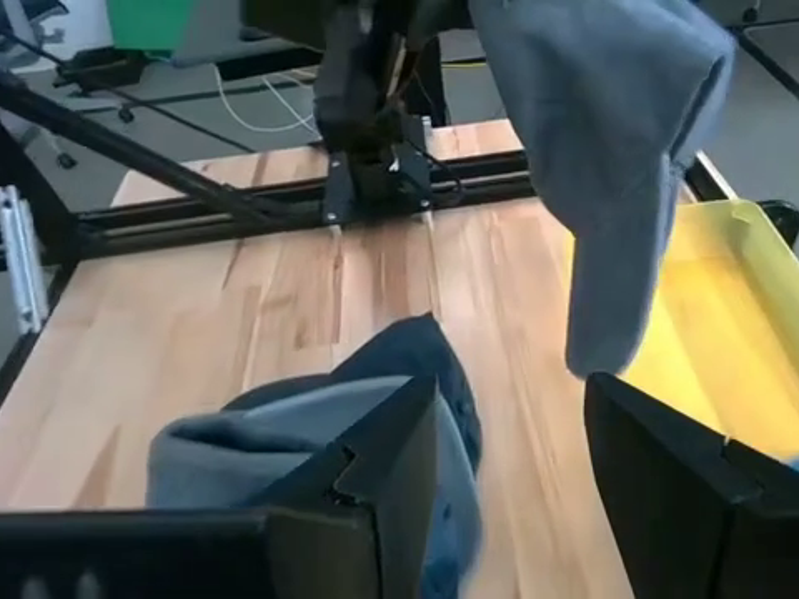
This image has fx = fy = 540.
> Which way and how far, on each of its three axes, should the hand travel to reach the hanging hat @ [618, 150]? Use a full sentence.
Along the gripper's own axes, the hanging hat @ [618, 150] is offset from the fingertips by 1.8 inches right, 1.5 inches up and 4.4 inches forward.
